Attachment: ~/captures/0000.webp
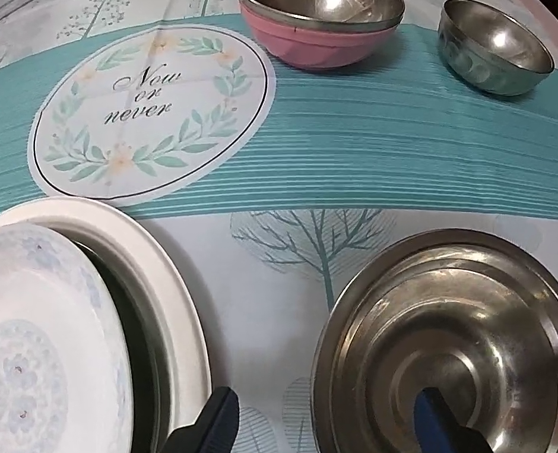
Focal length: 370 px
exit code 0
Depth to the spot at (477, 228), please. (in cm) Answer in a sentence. The camera depth at the spot at (477, 228) is 21.8 cm.
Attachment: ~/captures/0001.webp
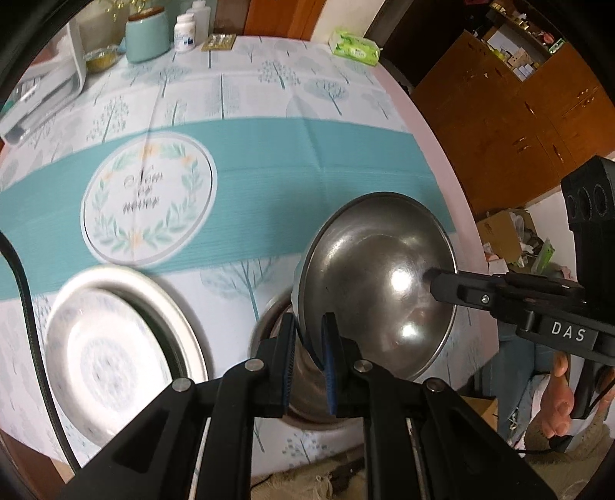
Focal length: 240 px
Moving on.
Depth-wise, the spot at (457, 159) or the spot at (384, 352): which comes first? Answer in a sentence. From the camera's viewpoint, the closer of the spot at (457, 159) and the spot at (384, 352) is the spot at (384, 352).
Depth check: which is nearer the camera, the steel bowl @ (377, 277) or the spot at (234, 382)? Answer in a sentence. Comparing how far the steel bowl @ (377, 277) and the spot at (234, 382) are from the camera, the nearer is the spot at (234, 382).
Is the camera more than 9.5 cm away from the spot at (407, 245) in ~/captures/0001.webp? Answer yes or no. Yes
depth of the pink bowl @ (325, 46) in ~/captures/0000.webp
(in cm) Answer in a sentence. Along the camera's viewing axis, the pink bowl @ (325, 46) in ~/captures/0000.webp is 22.8 cm out.
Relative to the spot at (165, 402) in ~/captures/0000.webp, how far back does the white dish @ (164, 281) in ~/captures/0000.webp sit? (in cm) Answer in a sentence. The camera's distance to the white dish @ (164, 281) in ~/captures/0000.webp is greater than its distance to the spot at (165, 402) in ~/captures/0000.webp by 2.6 cm.
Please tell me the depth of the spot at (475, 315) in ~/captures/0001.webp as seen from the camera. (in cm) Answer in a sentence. Seen from the camera, the spot at (475, 315) in ~/captures/0001.webp lies at a depth of 34.2 cm.
